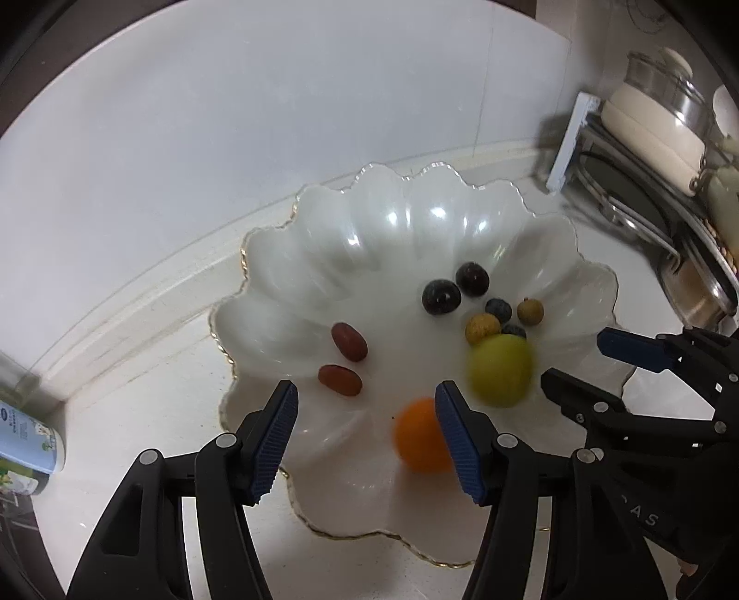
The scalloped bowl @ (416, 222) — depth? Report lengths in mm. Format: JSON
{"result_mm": 242}

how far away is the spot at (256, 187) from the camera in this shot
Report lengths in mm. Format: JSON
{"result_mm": 197}

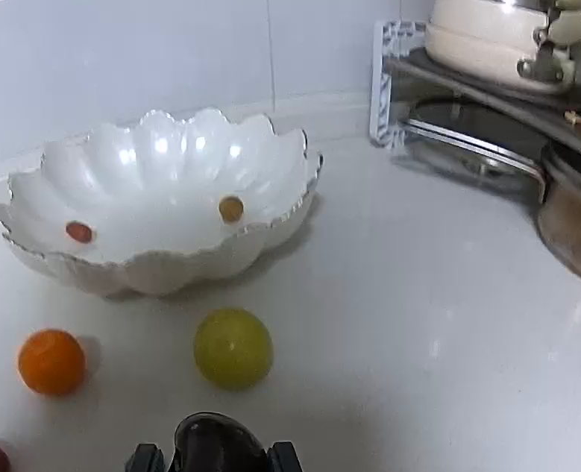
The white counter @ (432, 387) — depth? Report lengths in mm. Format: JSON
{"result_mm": 277}

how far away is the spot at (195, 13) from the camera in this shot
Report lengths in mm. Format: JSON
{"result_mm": 469}

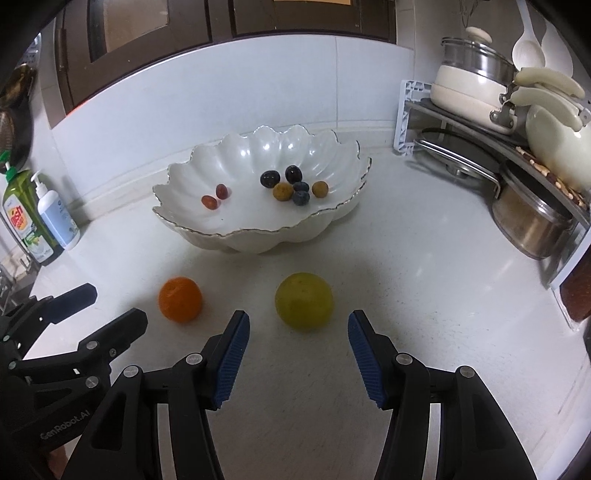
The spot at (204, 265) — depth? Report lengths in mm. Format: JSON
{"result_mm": 249}

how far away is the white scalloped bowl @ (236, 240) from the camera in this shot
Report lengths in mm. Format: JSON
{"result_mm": 191}

